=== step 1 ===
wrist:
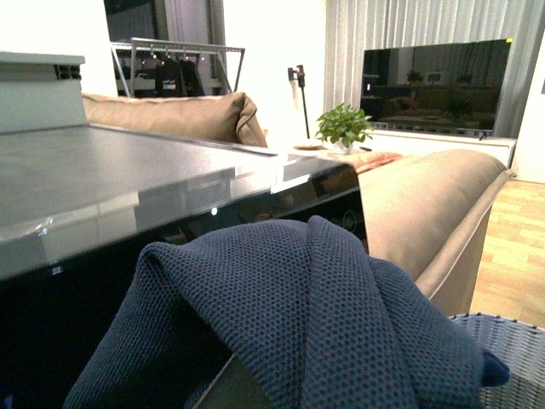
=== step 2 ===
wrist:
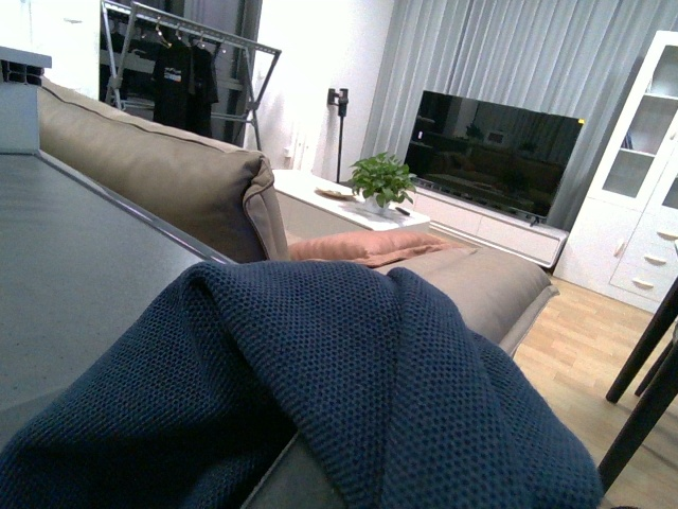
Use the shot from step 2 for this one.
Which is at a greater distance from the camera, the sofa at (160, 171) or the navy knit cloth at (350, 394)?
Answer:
The sofa.
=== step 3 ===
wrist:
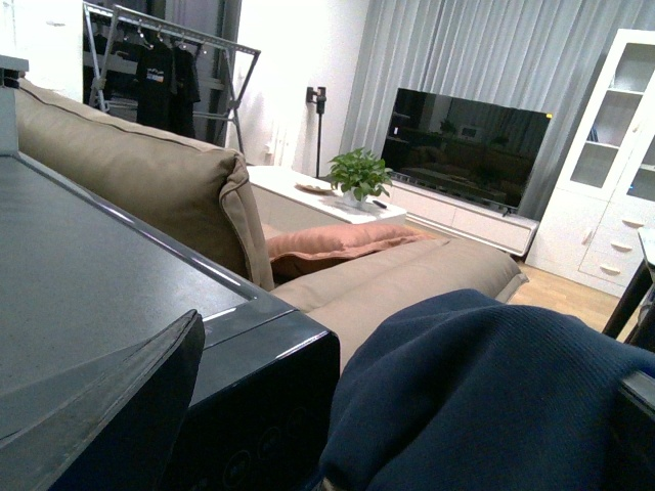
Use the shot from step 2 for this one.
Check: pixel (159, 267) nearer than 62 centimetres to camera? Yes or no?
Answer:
Yes.
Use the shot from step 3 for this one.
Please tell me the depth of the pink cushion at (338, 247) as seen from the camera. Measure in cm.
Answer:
108.2 centimetres.
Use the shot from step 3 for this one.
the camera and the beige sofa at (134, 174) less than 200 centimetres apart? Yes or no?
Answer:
Yes.
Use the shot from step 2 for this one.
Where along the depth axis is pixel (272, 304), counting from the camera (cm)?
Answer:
7.2 centimetres.
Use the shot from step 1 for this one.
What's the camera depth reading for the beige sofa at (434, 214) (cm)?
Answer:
65.7 centimetres.
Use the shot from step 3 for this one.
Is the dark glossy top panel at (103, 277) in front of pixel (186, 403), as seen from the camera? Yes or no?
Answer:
No.
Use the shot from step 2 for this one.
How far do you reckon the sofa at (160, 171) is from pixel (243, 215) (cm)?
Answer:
16.7 centimetres.
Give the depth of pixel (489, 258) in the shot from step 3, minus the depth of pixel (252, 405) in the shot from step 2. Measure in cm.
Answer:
102.5 centimetres.
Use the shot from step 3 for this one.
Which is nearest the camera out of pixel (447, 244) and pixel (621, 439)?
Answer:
Pixel (621, 439).
